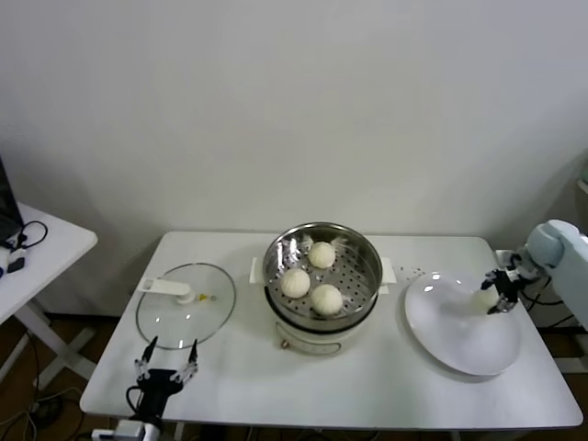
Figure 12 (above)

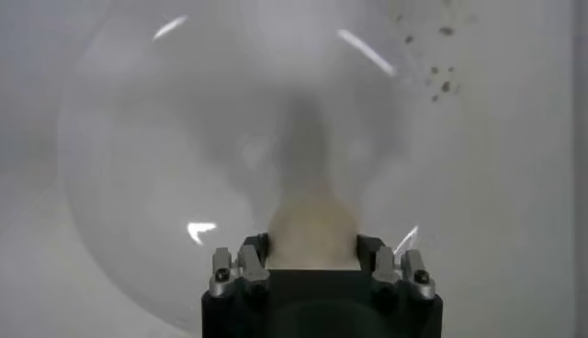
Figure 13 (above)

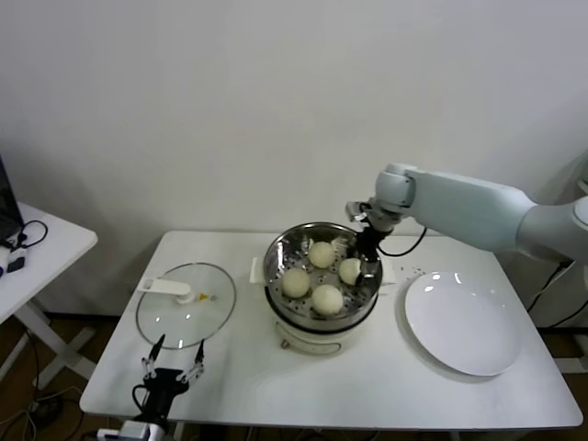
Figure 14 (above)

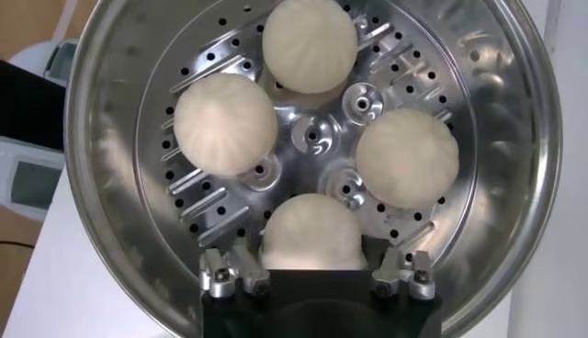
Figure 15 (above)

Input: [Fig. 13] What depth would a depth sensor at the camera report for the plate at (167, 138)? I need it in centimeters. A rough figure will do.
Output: 26
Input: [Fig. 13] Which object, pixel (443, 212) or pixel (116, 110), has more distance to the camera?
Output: pixel (443, 212)
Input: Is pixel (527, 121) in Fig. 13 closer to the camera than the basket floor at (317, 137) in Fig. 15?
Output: No
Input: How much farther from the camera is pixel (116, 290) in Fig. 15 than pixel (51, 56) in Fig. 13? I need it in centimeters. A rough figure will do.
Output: 11
